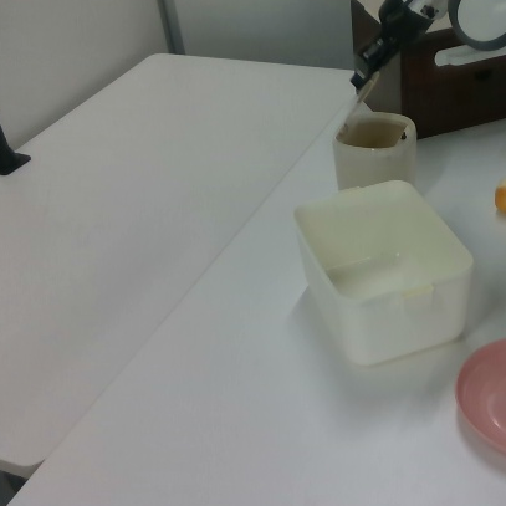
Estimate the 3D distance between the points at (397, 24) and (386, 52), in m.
0.062
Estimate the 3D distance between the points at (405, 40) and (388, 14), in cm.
4.5
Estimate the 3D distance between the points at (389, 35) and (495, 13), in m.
0.217
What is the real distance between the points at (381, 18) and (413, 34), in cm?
5.3
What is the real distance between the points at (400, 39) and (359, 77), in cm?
11.4
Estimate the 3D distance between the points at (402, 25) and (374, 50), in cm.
5.6
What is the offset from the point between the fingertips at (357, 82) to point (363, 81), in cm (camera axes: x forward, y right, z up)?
-1.7, 1.0, -0.2
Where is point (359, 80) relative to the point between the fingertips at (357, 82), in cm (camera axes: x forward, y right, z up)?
-2.3, 0.4, -0.1
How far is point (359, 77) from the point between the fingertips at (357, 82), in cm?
2.6
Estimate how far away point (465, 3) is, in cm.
92.2
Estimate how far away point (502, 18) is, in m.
0.913
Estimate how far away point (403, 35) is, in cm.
108.8
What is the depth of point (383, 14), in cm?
108.9
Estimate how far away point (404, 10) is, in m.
1.085
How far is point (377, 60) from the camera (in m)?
1.151
